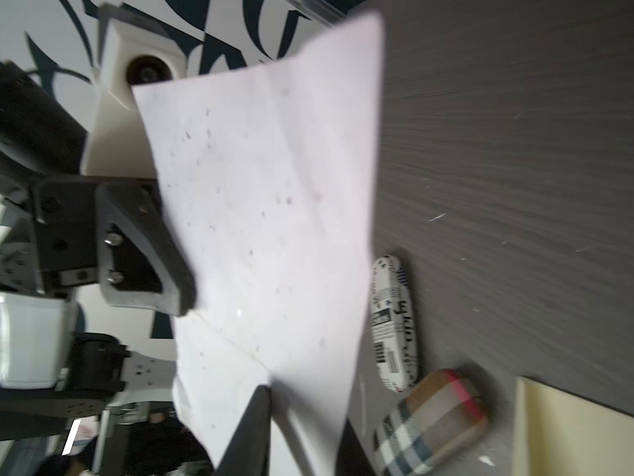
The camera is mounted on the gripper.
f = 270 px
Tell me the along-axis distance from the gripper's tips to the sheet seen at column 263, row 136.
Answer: 0.005m
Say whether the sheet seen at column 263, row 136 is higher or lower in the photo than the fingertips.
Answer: Higher
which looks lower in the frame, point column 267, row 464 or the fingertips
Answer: Point column 267, row 464
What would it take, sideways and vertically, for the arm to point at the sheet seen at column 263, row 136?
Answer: Left by 0.009m and up by 0.080m
